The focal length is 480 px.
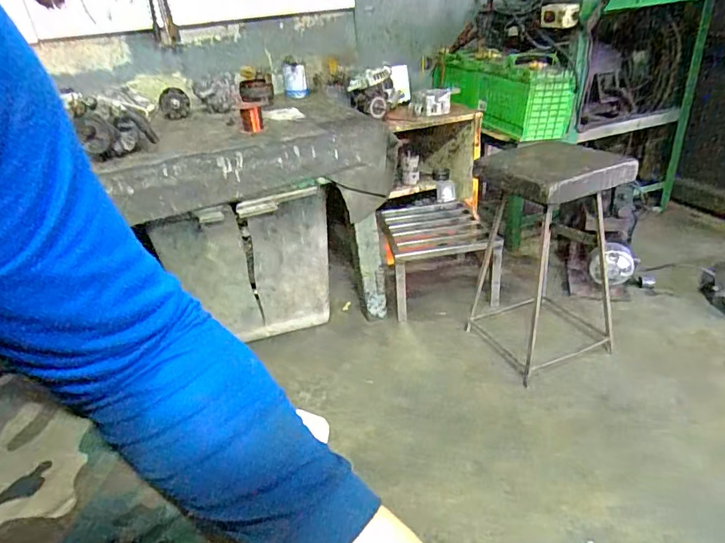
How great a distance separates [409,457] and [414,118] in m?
1.045

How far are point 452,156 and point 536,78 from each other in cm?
44.6

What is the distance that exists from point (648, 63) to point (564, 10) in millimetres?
413

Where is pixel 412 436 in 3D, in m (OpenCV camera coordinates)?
(0.108, 0.355, 1.035)

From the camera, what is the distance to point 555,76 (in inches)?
55.87

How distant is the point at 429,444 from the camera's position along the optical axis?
101.4cm

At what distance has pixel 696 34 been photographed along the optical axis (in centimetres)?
153.9

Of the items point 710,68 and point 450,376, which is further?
point 710,68

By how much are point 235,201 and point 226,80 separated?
0.568 m

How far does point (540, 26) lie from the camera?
147.0 cm

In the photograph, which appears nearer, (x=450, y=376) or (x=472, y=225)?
(x=450, y=376)

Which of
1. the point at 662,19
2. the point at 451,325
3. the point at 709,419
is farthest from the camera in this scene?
the point at 662,19

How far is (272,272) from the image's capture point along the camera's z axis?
4.120 ft

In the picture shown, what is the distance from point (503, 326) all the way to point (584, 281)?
341mm

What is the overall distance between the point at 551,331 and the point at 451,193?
0.697m

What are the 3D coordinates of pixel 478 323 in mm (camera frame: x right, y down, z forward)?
(321, 143, 1335)

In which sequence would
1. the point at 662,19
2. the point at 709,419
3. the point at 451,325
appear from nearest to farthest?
the point at 709,419 → the point at 451,325 → the point at 662,19

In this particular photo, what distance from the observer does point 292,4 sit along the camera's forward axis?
1642mm

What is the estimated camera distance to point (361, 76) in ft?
5.259

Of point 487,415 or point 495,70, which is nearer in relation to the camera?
point 487,415

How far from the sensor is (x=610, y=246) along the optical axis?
1.341 metres

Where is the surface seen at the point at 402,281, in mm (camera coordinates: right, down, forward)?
(117, 29, 1428)

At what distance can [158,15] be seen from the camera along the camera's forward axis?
150.7cm
